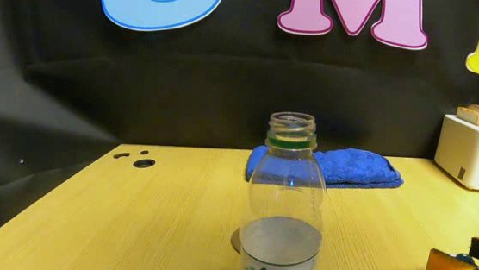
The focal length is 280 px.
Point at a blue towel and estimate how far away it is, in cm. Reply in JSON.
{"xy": [354, 168], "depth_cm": 56.0}
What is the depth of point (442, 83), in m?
0.545
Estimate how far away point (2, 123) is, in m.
0.561
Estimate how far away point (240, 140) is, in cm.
69.9
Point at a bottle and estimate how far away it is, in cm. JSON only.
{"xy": [281, 226], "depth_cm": 17.1}
